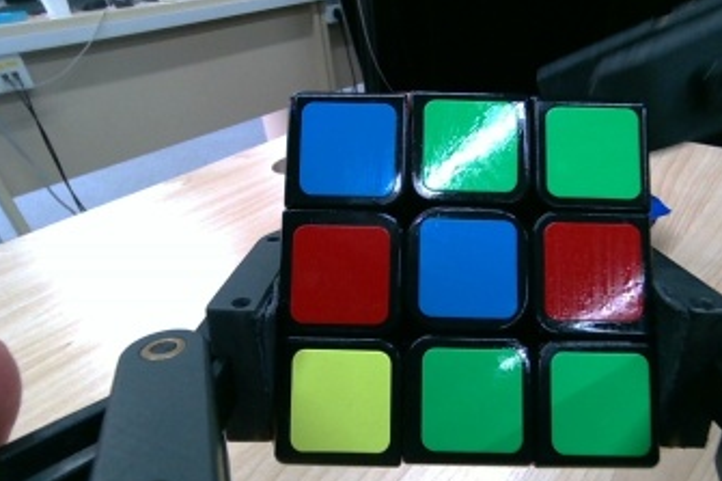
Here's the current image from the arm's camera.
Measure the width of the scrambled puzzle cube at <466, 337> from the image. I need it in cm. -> 6.1 cm
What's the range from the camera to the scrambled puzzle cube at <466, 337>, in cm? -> 7.6 cm
